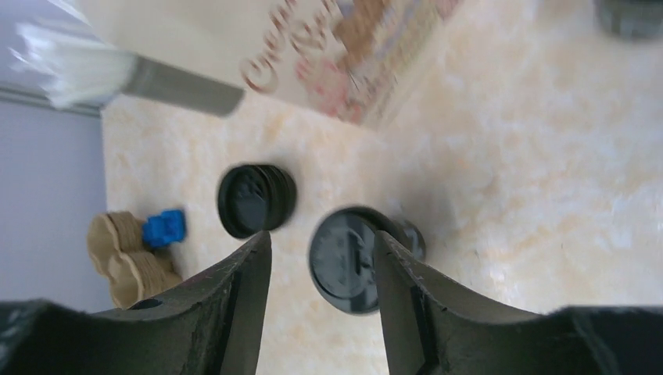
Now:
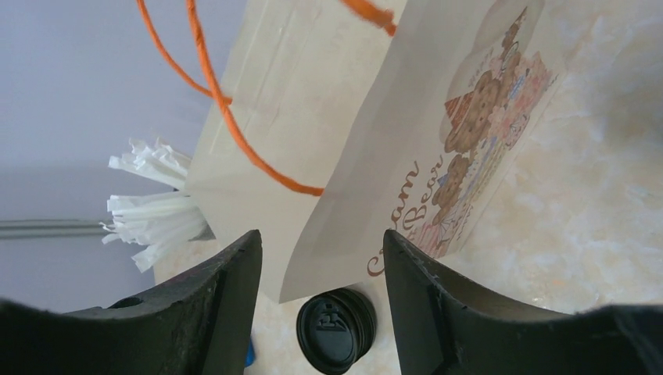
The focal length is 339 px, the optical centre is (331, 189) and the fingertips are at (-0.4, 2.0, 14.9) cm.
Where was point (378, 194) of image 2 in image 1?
out of view
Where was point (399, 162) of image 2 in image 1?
out of view
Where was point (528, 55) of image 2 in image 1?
out of view
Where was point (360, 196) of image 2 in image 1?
out of view
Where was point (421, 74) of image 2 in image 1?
out of view
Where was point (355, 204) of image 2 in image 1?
out of view
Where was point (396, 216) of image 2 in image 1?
[280, 23]
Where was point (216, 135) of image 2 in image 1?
out of view
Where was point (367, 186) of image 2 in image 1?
out of view
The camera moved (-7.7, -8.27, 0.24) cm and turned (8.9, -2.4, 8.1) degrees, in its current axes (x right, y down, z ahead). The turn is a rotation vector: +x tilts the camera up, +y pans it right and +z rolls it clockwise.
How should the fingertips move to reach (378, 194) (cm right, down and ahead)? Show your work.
Match in image 1: out of view, so can't triangulate
Estimated depth ≈ 19.0 cm
Right of the camera = (x - centre x) * depth / focal length = (378 - 331) * 19.0 / 339 = 2.6 cm
Down from the camera = (y - centre y) * depth / focal length = (194 - 189) * 19.0 / 339 = 0.3 cm
From the fingertips = (right, down, depth) - fingertips = (2.6, 0.3, 19.0) - (-0.4, 2.0, 14.9) = (3.0, -1.7, 4.1) cm
Between the fingers? no
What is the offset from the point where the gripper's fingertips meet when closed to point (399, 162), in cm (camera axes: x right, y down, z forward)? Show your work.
Match in image 1: out of view, so can't triangulate
Estimated depth ≈ 18.9 cm
Right of the camera = (x - centre x) * depth / focal length = (399 - 331) * 18.9 / 339 = 3.8 cm
Down from the camera = (y - centre y) * depth / focal length = (162 - 189) * 18.9 / 339 = -1.5 cm
From the fingertips = (right, down, depth) - fingertips = (3.8, -1.5, 18.9) - (-0.4, 2.0, 14.9) = (4.2, -3.5, 4.0) cm
Between the fingers? no
